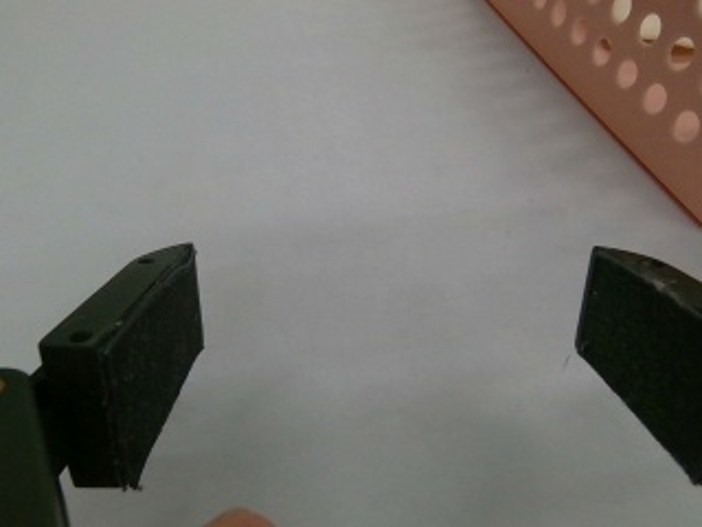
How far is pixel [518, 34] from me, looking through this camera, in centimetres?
24.8 centimetres.
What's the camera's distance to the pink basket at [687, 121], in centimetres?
Depth: 16.6 centimetres.
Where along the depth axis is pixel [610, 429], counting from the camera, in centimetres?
About 12.5 centimetres.
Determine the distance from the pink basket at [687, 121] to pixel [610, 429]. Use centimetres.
Roughly 11.3 centimetres.
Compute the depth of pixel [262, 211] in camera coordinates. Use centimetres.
Maybe 17.0 centimetres.
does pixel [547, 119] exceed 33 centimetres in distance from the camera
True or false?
False.
